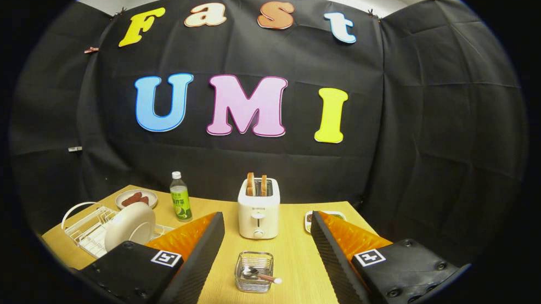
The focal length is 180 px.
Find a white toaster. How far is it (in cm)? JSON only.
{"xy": [258, 208], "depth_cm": 45.8}
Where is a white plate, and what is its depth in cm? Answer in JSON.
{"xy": [146, 192], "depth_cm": 66.1}
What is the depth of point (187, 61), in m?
0.714
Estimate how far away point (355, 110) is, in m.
0.842
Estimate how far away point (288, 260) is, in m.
0.392
